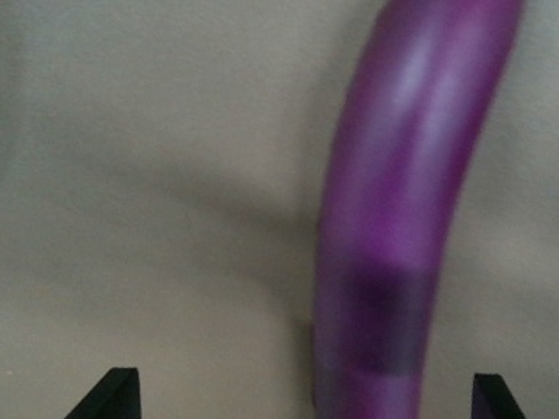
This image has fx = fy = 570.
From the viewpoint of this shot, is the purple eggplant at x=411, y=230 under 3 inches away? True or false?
False.
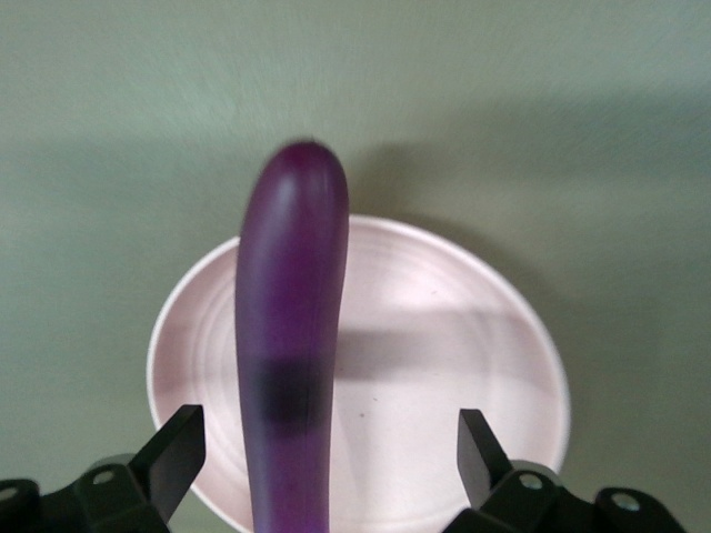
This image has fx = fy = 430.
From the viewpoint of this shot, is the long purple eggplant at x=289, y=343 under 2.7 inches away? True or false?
False.
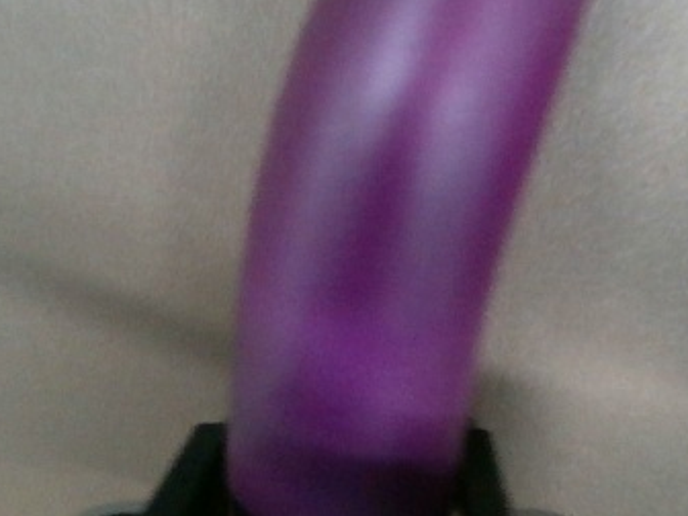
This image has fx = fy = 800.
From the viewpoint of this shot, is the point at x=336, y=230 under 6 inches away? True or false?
True.
